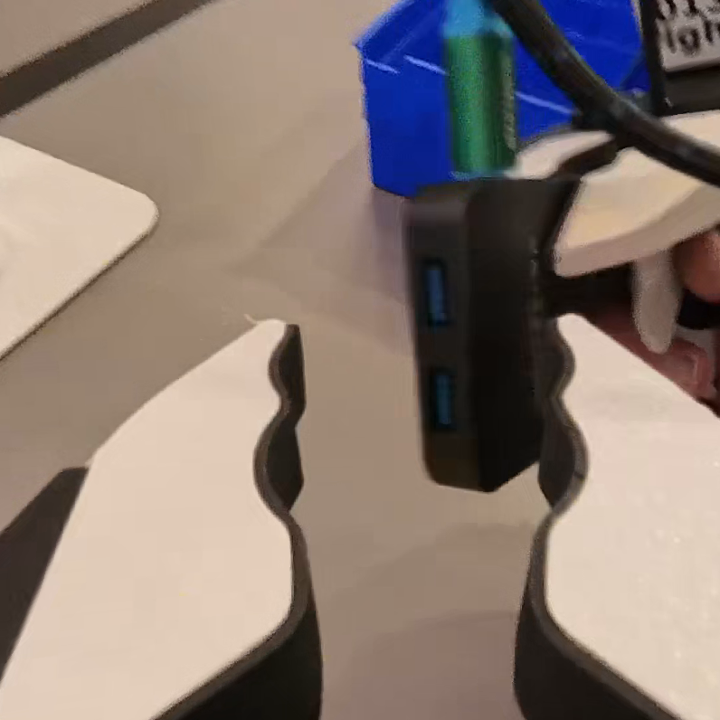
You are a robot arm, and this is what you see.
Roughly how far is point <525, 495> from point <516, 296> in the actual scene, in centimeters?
23 cm

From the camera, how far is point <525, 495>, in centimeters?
35 cm

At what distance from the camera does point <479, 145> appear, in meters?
0.14 m

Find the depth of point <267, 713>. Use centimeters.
7 cm

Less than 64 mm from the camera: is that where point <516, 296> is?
no

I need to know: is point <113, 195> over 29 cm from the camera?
yes

